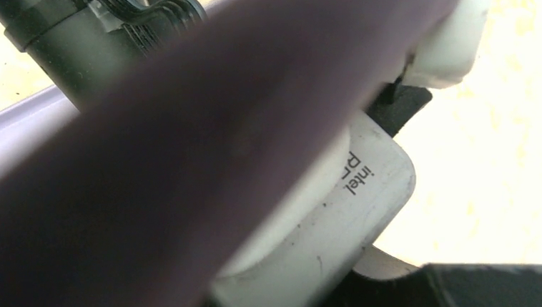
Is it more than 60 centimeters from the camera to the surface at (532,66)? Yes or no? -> no
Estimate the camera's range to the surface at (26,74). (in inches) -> Maybe 9.3 inches.
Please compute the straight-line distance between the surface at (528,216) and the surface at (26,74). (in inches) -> roughly 20.8 inches
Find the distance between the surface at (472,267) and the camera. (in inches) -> Its depth is about 1.3 inches.
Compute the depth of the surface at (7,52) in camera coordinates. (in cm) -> The surface at (7,52) sits about 23.2 centimeters away.
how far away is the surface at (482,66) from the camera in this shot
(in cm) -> Estimated at 31.8 centimeters.
